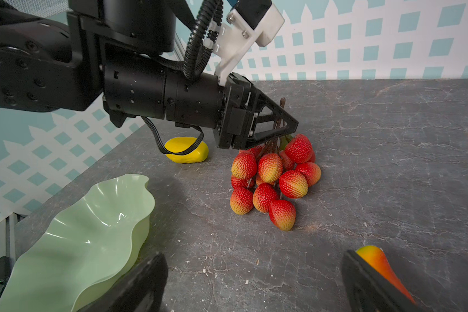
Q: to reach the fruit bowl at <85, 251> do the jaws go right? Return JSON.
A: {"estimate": false}
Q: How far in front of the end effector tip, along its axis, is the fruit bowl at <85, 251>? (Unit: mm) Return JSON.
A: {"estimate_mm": 168}
